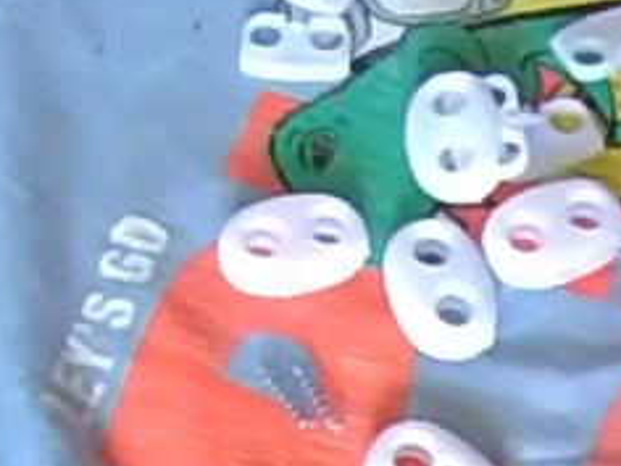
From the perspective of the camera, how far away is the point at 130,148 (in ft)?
0.755

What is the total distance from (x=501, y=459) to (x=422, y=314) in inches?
0.93

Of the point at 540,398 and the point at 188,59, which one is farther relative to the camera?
the point at 188,59

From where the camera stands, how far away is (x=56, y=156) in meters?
0.228

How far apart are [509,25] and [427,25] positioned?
0.046 feet

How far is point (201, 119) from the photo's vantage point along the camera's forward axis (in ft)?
0.767

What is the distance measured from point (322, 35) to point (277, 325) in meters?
0.053

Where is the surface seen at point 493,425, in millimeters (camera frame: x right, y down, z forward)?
(26, 27, 208)

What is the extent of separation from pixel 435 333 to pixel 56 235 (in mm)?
58

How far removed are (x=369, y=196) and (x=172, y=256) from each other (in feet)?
0.105

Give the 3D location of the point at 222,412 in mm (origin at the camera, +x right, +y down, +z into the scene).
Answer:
(-12, 25, 208)

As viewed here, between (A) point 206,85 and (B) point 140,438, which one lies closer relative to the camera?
(B) point 140,438

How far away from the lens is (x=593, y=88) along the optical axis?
0.237 m

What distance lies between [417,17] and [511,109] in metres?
0.029

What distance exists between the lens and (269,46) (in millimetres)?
240

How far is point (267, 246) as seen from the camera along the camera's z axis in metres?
0.214

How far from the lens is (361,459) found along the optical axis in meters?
0.207

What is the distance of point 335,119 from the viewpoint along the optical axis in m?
0.235

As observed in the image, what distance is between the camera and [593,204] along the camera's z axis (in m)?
0.219

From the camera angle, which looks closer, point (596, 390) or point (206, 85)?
point (596, 390)

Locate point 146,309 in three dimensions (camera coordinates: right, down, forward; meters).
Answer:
(-0.024, 0.011, 0.214)
